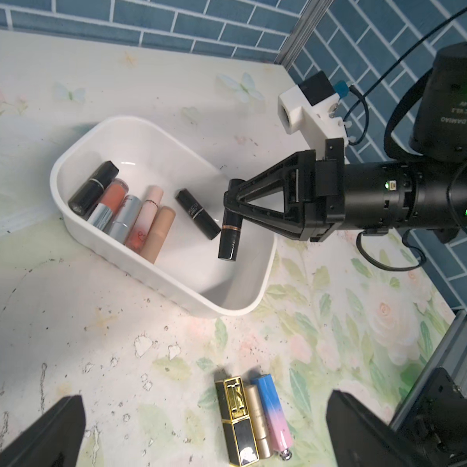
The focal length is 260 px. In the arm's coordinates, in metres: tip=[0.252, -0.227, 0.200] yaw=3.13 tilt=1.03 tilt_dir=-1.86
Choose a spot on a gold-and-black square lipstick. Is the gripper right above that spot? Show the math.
Gold-and-black square lipstick: at (230, 388)
Going straight down, the gripper lands at: (119, 401)
Gap right in the image: about 0.110 m
Gap up in the image: about 0.011 m
Image right, in the arm's axes = (cos(yaw), sin(yaw)) = (cos(3.13), sin(3.13)) = (-1.000, 0.012)
Image up, in the arm's axes = (-sin(yaw), cos(yaw)) = (-0.012, -1.000)
Move = gap right * image right + gap up * image up = 0.110 * (-1.000, 0.012) + 0.011 * (-0.012, -1.000) = (-0.110, -0.010) m
Goal = tip + move = (0.252, -0.227) + (-0.110, -0.010) = (0.142, -0.237) m
Length of the move = sqrt((-0.110)^2 + (-0.010)^2) = 0.110 m
Lined up (within 0.02 m)? 0.110 >= 0.02, so no
